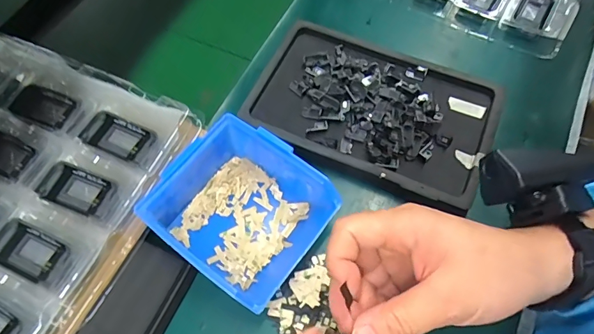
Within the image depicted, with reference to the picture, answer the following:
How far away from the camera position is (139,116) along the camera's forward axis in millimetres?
385

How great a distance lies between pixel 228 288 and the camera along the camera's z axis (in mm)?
309

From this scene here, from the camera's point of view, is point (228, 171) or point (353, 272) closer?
point (353, 272)

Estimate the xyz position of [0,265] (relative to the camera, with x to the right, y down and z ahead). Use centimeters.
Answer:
(-23.7, 7.9, 32.8)

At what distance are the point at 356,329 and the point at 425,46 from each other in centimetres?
38.5

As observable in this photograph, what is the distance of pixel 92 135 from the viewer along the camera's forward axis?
38.5cm

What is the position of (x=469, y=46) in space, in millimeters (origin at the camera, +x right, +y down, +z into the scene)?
(211, -148, 501)

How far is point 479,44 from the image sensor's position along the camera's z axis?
49.9 cm

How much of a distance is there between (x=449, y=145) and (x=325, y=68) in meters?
0.157

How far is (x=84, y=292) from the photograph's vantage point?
0.324m

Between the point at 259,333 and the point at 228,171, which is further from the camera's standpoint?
the point at 228,171

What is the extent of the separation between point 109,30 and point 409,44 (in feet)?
1.964

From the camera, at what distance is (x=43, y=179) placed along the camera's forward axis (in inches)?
14.37

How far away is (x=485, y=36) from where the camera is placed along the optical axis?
501 millimetres

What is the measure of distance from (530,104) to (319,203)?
0.264 meters

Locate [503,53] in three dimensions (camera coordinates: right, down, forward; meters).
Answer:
(0.244, -0.134, 0.482)

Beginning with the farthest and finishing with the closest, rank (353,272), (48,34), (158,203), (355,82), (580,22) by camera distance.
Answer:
(48,34) > (580,22) > (355,82) > (158,203) > (353,272)

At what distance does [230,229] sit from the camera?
1.279 feet

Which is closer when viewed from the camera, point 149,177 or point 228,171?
point 149,177

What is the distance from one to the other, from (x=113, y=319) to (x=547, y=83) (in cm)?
50.1

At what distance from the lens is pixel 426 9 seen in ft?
1.692

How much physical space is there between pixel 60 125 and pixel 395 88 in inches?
13.35

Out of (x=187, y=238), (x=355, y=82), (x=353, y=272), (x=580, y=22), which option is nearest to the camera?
(x=353, y=272)
